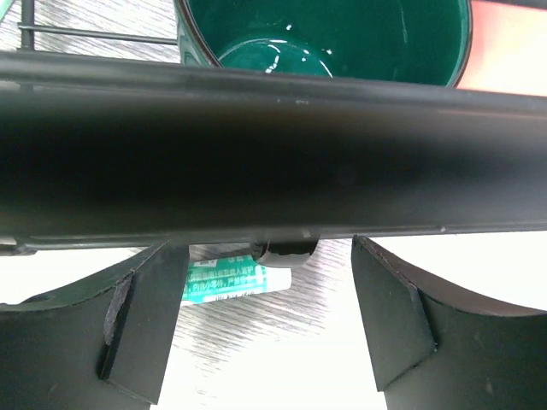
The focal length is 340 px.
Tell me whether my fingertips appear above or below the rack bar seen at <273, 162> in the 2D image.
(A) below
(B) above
A
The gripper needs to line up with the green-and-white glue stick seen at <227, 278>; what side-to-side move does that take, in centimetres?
Left 1.9 centimetres
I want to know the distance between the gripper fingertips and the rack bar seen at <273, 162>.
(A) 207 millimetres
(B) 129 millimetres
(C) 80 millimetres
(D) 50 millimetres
C
